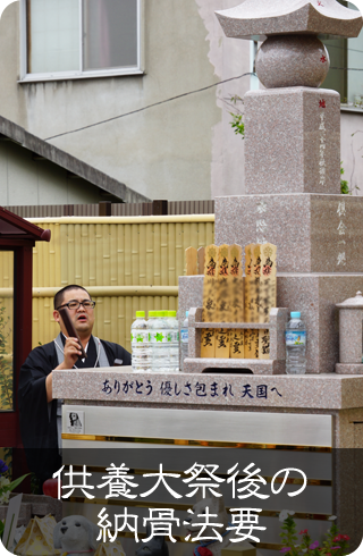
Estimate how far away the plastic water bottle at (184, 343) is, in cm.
1130.5
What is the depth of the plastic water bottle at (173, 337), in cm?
1113.3
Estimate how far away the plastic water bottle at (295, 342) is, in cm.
1043.7
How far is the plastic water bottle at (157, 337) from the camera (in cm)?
1102.3
